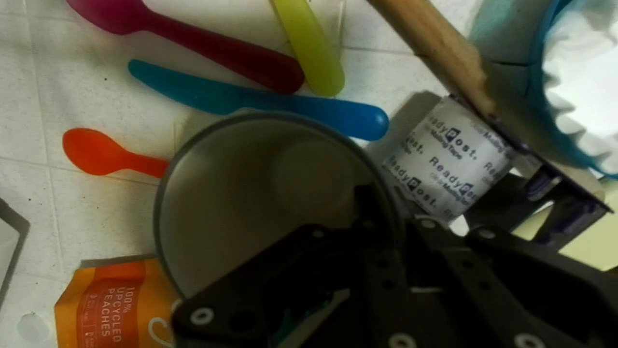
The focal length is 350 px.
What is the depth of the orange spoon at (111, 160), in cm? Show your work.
Real size ≈ 6.6 cm
Edges: (62, 139), (142, 173)
Apparent size = √((142 − 62)² + (173 − 139)²) = 87 px
Distance from the camera = focal length × real size / apparent size = 350 × 6.6 / 87 = 26.6 cm
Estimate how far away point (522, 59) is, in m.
0.19
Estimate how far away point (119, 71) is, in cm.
23.9
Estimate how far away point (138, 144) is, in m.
0.25
